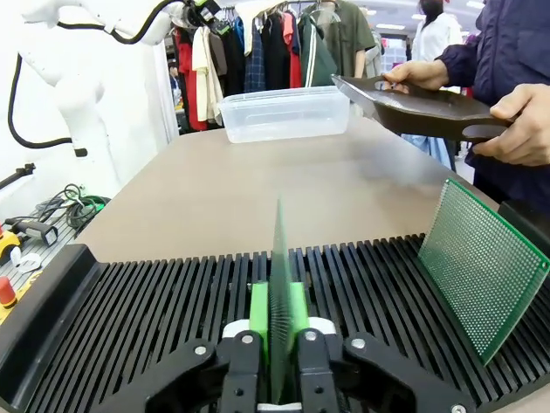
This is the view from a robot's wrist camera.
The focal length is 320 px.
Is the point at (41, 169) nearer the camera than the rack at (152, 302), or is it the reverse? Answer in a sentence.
The closer one is the rack at (152, 302).
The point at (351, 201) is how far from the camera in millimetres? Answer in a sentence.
Its depth is about 407 millimetres.
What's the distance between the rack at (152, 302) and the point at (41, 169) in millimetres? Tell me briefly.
Estimated: 1355 millimetres.
